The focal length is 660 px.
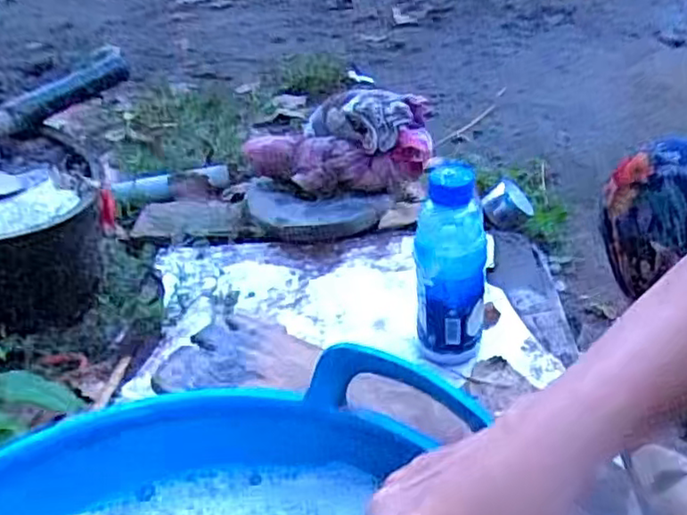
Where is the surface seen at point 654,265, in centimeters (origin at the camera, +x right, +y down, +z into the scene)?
(20.8, 0.5, 41.8)

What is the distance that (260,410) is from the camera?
1.421ft

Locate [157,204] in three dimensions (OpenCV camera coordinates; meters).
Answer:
(-0.267, -0.078, 1.026)

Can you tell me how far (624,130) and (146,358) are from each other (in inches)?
38.52

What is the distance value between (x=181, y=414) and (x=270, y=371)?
178 mm

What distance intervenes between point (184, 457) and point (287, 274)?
412mm

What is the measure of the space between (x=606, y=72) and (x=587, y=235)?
682 mm

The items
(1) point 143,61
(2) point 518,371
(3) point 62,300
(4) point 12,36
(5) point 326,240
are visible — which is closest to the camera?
(2) point 518,371

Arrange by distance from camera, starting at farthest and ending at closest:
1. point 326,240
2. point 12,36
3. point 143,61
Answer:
point 12,36
point 143,61
point 326,240

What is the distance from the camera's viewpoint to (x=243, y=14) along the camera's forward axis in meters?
1.931

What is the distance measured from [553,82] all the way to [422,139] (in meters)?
0.717

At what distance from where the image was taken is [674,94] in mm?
1359

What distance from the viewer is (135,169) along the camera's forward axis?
3.703 ft

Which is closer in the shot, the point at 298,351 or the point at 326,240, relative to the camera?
the point at 298,351

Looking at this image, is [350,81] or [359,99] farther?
[350,81]

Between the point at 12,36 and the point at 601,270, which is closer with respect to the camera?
the point at 601,270

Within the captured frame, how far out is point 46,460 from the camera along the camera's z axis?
16.61 inches

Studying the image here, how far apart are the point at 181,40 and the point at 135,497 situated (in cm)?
150.1

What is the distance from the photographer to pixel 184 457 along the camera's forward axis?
1.480 feet

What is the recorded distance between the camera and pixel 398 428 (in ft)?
1.292

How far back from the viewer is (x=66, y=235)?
2.481 ft

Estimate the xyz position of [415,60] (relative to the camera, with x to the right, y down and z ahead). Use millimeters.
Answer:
(181, -487, 1626)

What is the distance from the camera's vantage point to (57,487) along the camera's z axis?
1.413 ft
